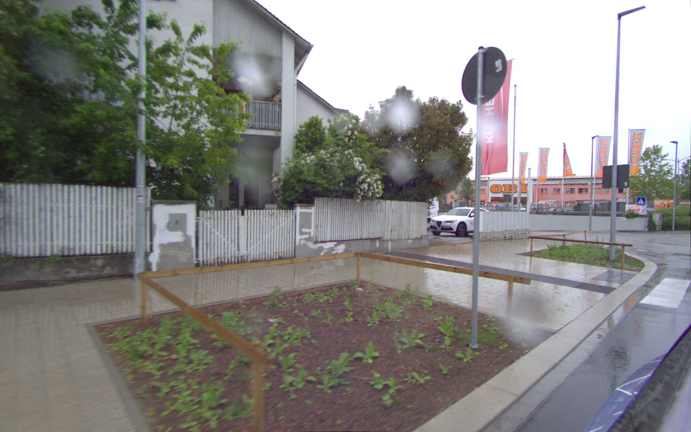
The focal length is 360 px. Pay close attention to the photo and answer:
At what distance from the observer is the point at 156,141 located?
301 inches

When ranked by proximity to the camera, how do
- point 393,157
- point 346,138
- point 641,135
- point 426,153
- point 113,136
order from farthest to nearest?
point 641,135
point 393,157
point 426,153
point 346,138
point 113,136

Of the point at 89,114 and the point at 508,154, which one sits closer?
the point at 89,114

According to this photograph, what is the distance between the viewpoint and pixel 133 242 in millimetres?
6747

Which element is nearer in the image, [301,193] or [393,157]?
[301,193]

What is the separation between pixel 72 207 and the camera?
6238mm

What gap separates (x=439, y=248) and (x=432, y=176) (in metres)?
2.40

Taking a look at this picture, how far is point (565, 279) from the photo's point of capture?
25.6 ft

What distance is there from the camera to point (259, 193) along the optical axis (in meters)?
15.5

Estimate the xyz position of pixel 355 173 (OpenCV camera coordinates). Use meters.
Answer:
(0.40, -1.04, 10.12)

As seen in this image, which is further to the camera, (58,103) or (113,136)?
(58,103)

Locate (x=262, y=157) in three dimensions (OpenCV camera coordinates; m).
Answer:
(-3.39, -2.26, 15.35)

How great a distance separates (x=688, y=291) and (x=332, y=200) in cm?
803

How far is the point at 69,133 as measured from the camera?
761 centimetres

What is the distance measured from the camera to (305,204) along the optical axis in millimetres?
9366

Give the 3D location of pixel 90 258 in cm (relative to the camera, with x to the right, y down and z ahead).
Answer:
(-444, 79, 632)

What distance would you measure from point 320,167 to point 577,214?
1693 inches

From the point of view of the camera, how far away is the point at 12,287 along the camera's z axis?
18.6ft

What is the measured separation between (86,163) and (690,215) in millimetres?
46329

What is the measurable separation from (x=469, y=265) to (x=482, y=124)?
5.99 m

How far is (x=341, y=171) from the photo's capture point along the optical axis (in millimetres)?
10025

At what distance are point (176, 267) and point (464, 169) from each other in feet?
29.1

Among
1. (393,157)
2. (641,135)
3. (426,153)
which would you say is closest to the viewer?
(426,153)
